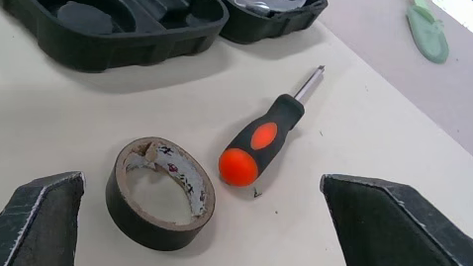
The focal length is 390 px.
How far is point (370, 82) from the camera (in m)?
0.371
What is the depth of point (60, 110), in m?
0.209
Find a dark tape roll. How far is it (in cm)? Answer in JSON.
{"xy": [161, 193], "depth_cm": 19.6}
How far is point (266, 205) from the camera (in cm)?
22.2
